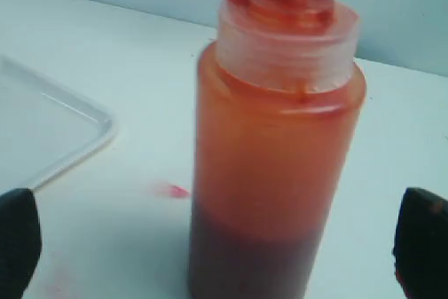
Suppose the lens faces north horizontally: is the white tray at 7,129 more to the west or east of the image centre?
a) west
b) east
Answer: a)
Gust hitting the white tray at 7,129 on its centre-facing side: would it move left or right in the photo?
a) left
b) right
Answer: a)
